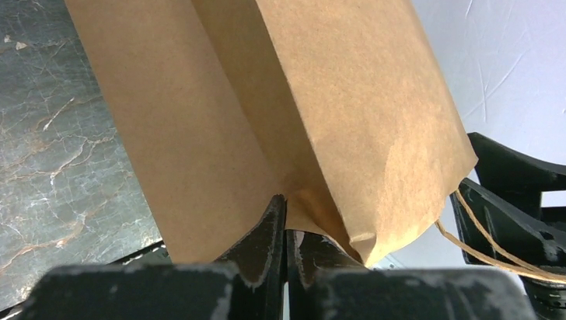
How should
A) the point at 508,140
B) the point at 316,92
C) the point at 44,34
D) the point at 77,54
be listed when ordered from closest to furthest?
1. the point at 316,92
2. the point at 44,34
3. the point at 77,54
4. the point at 508,140

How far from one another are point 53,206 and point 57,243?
0.121ft

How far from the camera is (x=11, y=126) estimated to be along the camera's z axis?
243mm

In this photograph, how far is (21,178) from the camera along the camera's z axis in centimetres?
25.7

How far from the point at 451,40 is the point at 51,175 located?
2.301 feet

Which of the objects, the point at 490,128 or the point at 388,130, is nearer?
the point at 388,130

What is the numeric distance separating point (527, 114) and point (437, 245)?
0.33m

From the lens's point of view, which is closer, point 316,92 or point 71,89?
point 316,92

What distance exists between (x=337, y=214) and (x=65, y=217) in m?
0.27

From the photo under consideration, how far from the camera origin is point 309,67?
0.14 metres

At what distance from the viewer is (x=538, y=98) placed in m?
0.60

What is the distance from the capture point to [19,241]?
269 millimetres

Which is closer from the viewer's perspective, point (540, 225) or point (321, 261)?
point (321, 261)

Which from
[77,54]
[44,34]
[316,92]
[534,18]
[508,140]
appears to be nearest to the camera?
[316,92]

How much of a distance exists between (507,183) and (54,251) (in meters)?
0.43

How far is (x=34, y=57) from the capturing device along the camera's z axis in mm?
241

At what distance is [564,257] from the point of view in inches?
9.55

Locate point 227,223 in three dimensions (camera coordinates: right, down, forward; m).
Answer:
(-0.027, 0.031, 0.165)

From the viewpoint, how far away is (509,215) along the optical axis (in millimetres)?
261

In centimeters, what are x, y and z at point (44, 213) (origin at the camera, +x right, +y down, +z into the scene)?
(-19.7, 4.4, 27.9)

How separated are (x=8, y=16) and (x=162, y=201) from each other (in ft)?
0.56

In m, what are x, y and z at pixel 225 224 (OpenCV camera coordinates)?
(-0.028, 0.031, 0.165)

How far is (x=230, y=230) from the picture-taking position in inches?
6.48
